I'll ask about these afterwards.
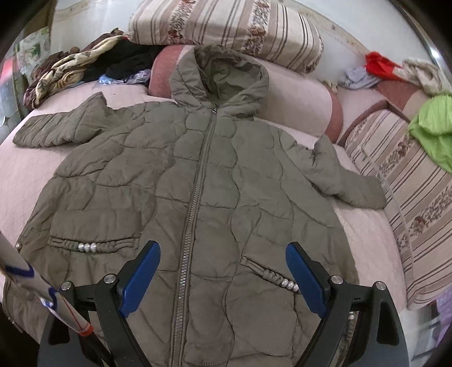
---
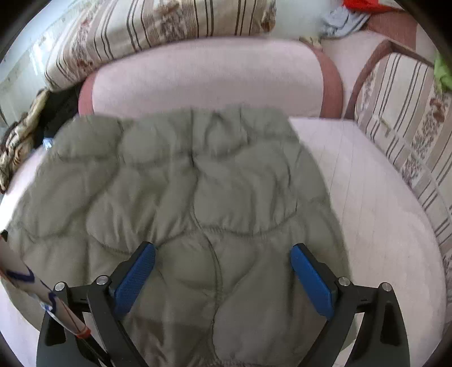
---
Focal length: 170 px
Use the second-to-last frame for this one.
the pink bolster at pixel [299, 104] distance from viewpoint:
0.554 m
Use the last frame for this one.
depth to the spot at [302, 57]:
0.322 m
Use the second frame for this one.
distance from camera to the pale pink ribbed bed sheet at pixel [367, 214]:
0.210 m
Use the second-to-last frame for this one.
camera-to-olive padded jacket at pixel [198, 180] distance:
0.265 m
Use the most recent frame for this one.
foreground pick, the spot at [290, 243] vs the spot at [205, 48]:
the spot at [290, 243]
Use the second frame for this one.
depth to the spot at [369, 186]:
0.246 m
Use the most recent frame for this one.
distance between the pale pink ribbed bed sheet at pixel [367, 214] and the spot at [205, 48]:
0.492 m
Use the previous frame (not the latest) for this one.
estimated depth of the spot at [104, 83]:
0.457 m
